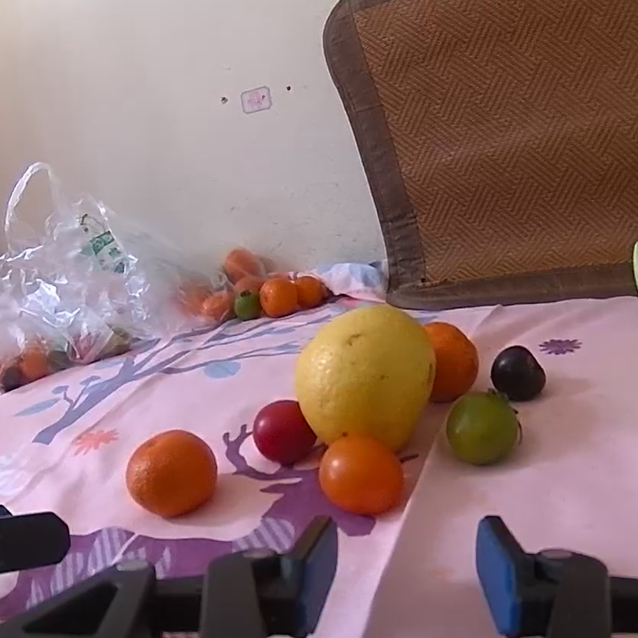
Q1. If the red fruit at <282, 433> is going to bump into the green fruit at <482, 426> by moving sideways, it has to move which way in the picture, left or right? Format: JSON
A1. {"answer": "right"}

Q2. Which side of the red fruit at <282, 433>, right or left from the camera's view, can a gripper come in from sideways with no risk of bumping the green fruit at <482, 426>? Format: JSON
A2. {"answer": "left"}

